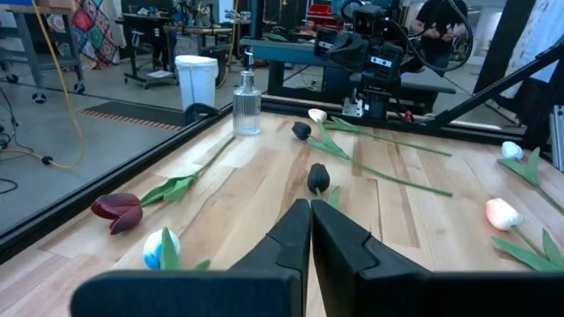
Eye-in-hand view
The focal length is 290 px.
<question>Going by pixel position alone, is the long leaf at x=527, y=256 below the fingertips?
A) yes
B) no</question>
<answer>A</answer>
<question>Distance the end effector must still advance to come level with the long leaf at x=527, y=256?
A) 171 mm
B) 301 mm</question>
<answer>A</answer>
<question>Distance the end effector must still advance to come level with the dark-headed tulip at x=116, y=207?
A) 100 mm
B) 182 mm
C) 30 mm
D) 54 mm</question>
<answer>B</answer>
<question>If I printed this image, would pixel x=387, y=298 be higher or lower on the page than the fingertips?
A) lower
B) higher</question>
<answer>A</answer>
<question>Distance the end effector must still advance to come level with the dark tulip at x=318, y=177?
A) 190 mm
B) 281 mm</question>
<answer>B</answer>
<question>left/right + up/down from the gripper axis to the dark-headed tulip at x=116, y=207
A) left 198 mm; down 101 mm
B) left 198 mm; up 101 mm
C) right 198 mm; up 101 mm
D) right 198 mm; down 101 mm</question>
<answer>A</answer>
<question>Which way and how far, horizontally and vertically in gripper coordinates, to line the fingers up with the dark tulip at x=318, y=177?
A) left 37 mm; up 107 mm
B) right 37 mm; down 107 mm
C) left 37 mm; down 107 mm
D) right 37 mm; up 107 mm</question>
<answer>B</answer>
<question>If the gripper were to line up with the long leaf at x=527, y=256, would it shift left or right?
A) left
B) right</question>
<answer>B</answer>
